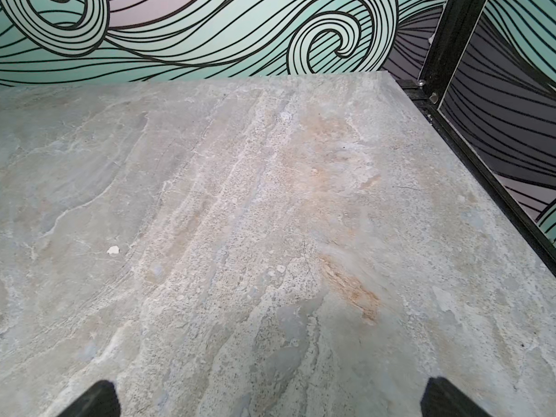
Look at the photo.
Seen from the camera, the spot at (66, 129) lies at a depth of 0.31 m.
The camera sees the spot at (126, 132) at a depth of 0.31 m.
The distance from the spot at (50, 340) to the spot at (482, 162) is 0.42 m.
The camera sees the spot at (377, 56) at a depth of 0.44 m.
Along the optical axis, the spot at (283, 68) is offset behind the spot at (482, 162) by 0.08 m.
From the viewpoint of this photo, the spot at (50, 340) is 0.17 m away.
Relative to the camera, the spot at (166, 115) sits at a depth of 0.33 m.
